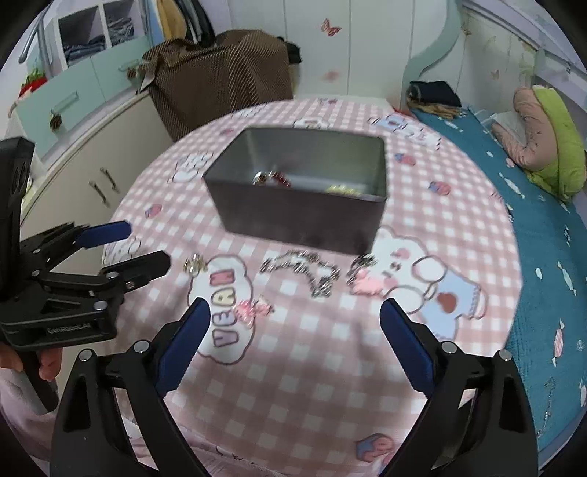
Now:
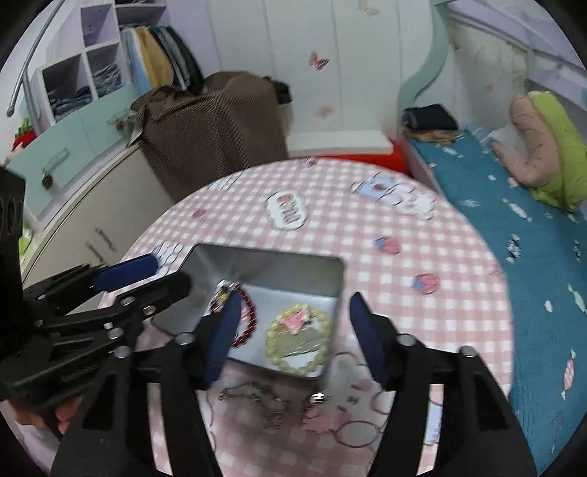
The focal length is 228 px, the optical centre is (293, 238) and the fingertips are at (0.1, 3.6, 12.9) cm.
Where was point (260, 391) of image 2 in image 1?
[305, 259]
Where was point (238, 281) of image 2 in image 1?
[276, 171]
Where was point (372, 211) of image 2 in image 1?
[388, 137]
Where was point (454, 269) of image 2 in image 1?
[461, 184]
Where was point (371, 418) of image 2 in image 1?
[414, 284]
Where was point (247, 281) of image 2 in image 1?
[286, 170]
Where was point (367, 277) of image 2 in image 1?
[391, 176]
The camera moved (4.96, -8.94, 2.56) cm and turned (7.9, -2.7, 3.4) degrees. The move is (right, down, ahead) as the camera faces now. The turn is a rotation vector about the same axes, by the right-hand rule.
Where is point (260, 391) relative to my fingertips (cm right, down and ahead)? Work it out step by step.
In image 1: (305, 259)
Lens distortion: too large to triangulate
Estimated depth: about 16.4 cm
Right of the camera: about -2.9 cm
Down from the camera: about 13.3 cm
From the fingertips = (right, down, depth) - fingertips = (-2.9, 13.3, 16.4) - (0.1, 3.6, 12.9) = (-3.0, 9.7, 3.5) cm
Would closing now pinch that exact spot? no
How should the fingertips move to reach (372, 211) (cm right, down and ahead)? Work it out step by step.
In image 1: (388, 137)
Lens distortion: too large to triangulate
Estimated depth: about 30.2 cm
Right of the camera: about 11.0 cm
Down from the camera: about -3.8 cm
From the fingertips = (right, down, depth) - fingertips = (11.0, -3.8, 30.2) - (0.1, 3.6, 12.9) = (10.9, -7.4, 17.3) cm
Would closing now pinch that exact spot? no
